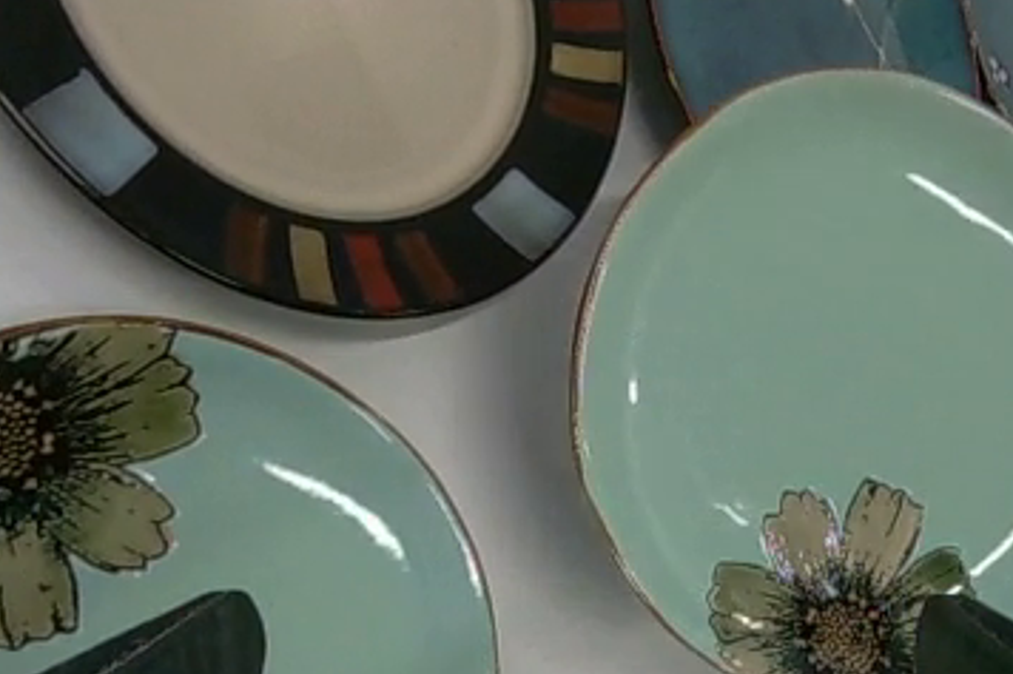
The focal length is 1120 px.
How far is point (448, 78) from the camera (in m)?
0.361
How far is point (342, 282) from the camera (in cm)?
31.8
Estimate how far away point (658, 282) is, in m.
0.332
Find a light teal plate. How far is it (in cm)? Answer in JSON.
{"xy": [852, 300], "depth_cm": 35.7}
